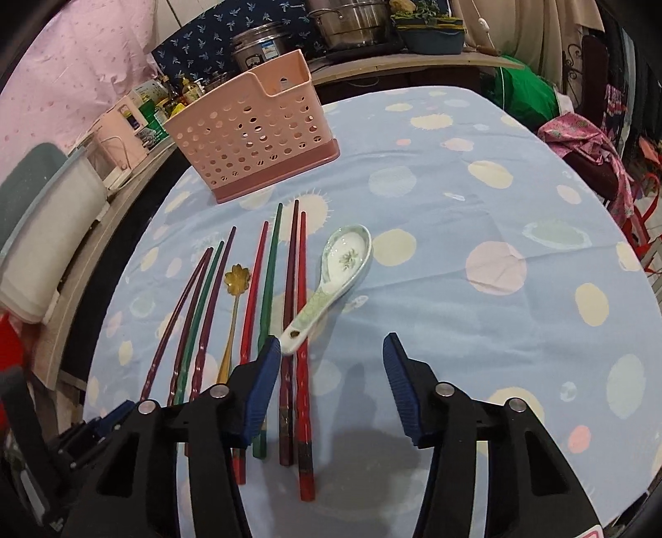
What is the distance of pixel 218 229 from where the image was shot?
11.29 inches

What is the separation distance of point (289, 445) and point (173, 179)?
806 millimetres

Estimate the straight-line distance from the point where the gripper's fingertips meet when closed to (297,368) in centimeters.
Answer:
4.3

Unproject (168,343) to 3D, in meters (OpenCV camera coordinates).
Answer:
(-0.163, 0.065, 0.211)

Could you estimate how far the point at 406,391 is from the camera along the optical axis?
0.08 metres

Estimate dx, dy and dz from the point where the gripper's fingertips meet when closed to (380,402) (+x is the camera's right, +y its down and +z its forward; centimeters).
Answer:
(2.6, 3.5, 0.5)

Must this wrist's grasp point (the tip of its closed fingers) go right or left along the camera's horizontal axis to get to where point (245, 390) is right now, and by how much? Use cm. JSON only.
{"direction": "left", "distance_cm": 3.1}

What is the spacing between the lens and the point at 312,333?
0.568 feet

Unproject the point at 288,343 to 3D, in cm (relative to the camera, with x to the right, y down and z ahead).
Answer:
(-2.4, 3.5, 13.4)

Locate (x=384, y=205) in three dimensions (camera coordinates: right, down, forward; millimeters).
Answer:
(46, -65, 218)

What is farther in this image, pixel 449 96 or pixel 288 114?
pixel 449 96

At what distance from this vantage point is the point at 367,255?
192 mm

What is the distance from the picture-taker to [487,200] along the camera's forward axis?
0.19 metres

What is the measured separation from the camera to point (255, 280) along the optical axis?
0.21 m

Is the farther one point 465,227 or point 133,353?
point 133,353

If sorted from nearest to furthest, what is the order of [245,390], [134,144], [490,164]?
[245,390]
[490,164]
[134,144]

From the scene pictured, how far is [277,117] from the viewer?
240 mm

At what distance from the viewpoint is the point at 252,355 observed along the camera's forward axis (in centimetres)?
17.8

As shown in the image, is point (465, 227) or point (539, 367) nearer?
point (539, 367)

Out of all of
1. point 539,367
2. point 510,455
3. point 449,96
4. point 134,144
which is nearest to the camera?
point 510,455

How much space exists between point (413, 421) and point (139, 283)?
14.93 inches

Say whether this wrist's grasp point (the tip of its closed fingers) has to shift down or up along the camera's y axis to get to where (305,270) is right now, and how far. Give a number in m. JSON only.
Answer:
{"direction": "up", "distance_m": 0.043}

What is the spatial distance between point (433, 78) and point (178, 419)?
949 millimetres

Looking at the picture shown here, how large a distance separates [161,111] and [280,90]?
92.1cm

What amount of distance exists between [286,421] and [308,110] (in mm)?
294

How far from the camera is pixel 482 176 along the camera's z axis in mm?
203

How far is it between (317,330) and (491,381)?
11.8 centimetres
